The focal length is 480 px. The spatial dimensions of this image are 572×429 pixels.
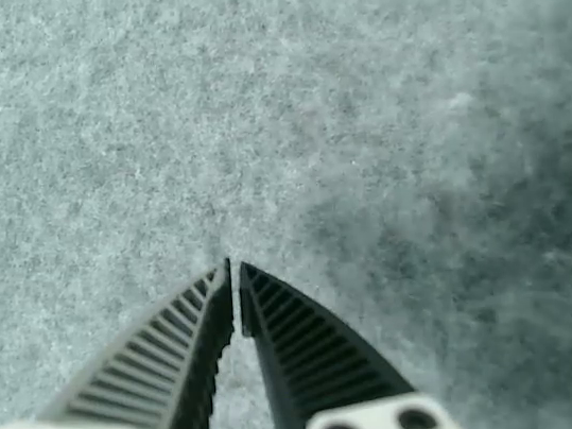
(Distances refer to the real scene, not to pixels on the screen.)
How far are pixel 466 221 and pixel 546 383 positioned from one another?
43 millimetres

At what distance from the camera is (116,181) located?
17.4cm

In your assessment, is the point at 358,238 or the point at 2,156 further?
the point at 2,156

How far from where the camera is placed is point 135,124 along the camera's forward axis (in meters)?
0.172

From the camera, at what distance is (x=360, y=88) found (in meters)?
0.133

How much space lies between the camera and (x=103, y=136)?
180 millimetres

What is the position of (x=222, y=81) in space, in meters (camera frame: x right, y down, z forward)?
(-0.020, -0.043, 0.153)

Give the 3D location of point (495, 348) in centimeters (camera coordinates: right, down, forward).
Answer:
(5.2, 3.4, 12.5)

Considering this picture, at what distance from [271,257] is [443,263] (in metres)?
0.047

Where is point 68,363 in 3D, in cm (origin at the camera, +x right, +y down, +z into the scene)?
(-8.0, 5.5, 17.5)

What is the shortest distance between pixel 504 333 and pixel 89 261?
0.138 metres

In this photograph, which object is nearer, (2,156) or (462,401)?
(462,401)

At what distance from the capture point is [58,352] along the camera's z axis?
17.9 cm

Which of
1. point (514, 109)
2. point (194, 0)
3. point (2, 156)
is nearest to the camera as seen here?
point (514, 109)

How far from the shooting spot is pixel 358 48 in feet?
0.438

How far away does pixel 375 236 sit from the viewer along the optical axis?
13.2cm

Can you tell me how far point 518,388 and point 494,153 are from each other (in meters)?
0.059

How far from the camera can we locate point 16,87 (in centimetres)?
20.2

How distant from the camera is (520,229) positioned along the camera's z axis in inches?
4.86

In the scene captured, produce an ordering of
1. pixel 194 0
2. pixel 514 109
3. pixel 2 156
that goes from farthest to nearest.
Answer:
pixel 2 156
pixel 194 0
pixel 514 109

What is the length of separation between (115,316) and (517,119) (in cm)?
13.9

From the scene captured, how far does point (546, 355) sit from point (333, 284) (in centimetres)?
5.4
